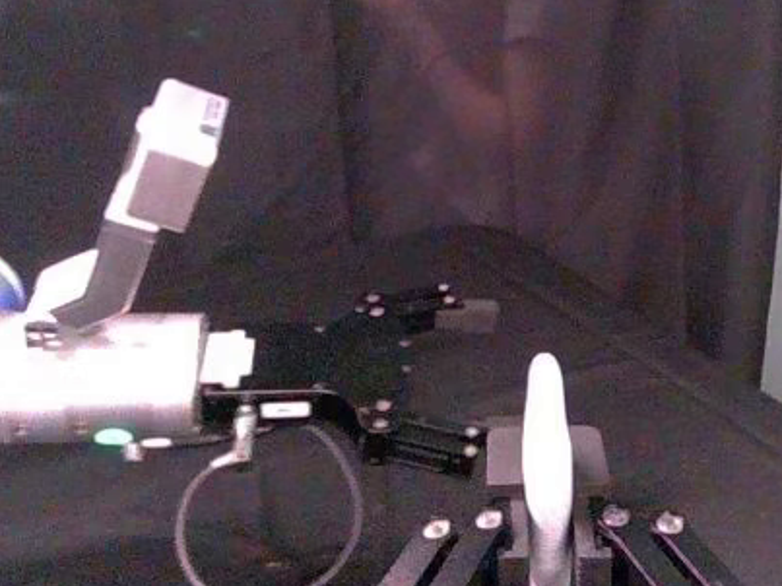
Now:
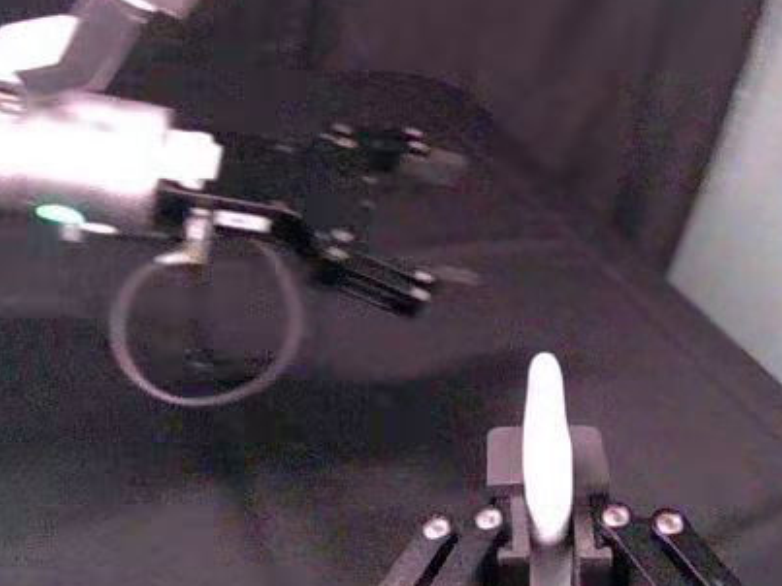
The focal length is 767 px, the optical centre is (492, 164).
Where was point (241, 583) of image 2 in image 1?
out of view
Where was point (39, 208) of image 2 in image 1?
[97, 435]
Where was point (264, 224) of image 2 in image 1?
[307, 408]
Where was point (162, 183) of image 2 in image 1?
[202, 387]
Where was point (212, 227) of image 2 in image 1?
[257, 422]
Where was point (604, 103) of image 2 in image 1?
[652, 215]
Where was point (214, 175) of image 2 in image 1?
[251, 370]
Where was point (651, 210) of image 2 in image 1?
[726, 312]
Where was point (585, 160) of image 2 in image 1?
[647, 274]
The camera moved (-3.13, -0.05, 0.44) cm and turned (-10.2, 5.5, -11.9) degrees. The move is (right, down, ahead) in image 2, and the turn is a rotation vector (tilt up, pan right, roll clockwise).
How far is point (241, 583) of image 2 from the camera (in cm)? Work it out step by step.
Match in image 1: out of view, so can't triangulate
Depth by eye ≈ 31.1 cm
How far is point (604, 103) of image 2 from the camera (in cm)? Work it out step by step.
Match in image 1: (652, 215)
Lens distortion: small
Without the rotation = (652, 215) rotated by (10.2, -5.5, 11.9) degrees = (577, 103)
Disparity in x = 577 − 604 = -27 px
Pixels from centre = 577 − 492 = 85 px
Depth = (focal length × move right − pixels from centre × move ahead) ÷ disparity = (767 × (-3.13) − 85 × 0.44) ÷ (-27) = (-2400.71 − 37.4) ÷ (-27) = -2438.11 ÷ (-27) = 90.3 cm
